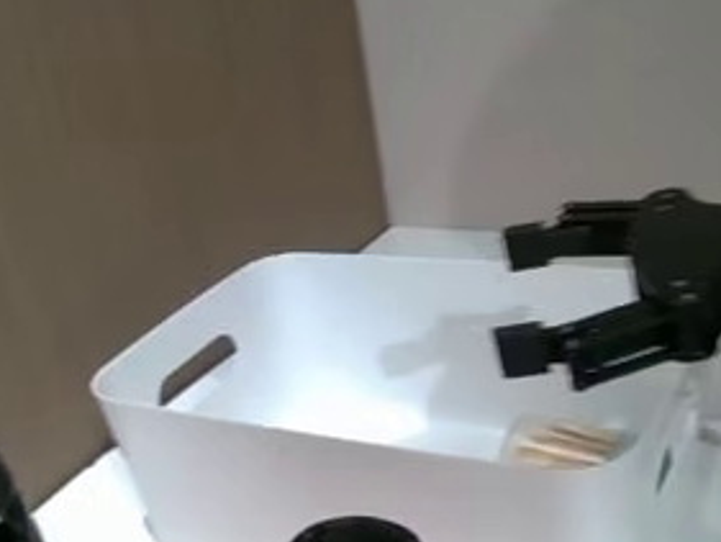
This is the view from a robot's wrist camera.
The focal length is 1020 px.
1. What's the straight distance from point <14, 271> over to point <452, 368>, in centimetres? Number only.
28.2
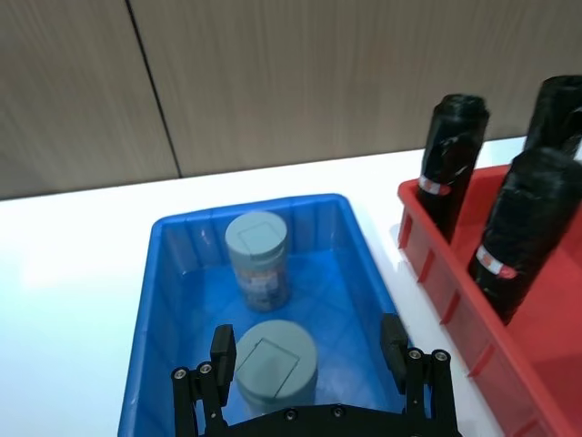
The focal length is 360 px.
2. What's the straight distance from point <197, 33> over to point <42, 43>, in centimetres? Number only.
15.4
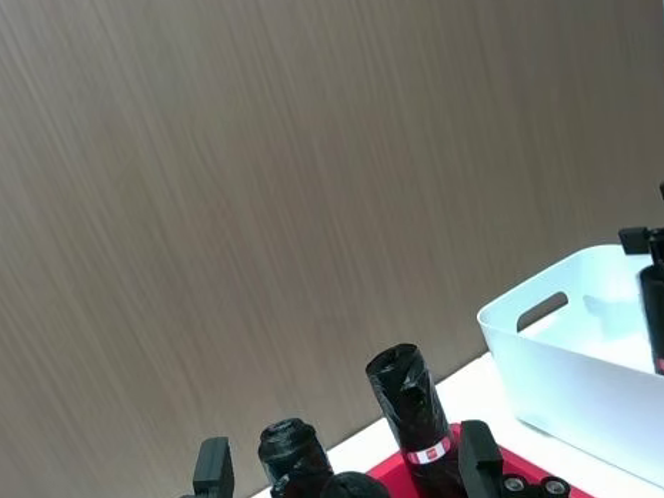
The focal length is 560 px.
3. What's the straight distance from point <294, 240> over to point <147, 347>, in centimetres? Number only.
17.5
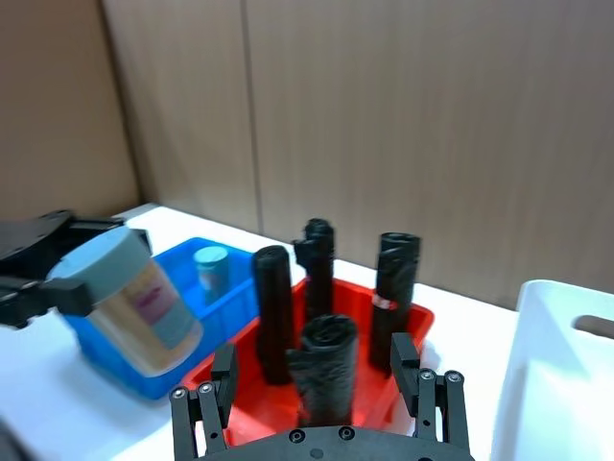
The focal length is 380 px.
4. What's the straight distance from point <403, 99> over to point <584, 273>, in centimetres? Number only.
33.4
